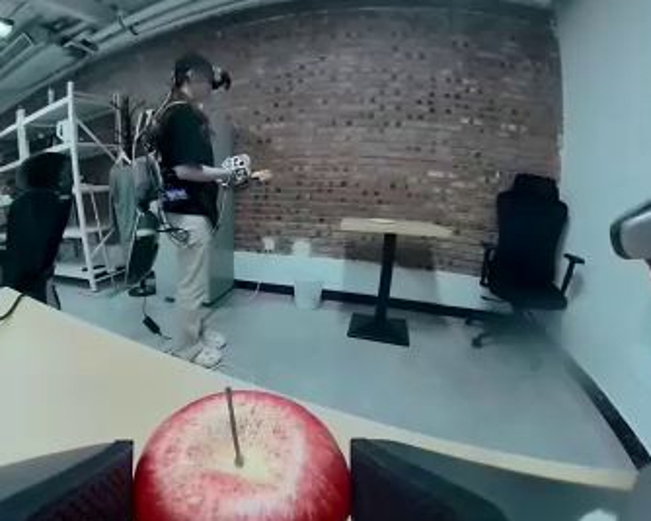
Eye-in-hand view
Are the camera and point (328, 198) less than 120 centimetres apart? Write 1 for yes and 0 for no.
0

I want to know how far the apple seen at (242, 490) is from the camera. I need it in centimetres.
5.9 centimetres.

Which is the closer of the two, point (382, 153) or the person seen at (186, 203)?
The person seen at (186, 203).

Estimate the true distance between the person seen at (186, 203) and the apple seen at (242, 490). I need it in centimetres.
132.3 centimetres.

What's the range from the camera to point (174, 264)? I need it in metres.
2.060 metres.

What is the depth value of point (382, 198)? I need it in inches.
94.0 inches.

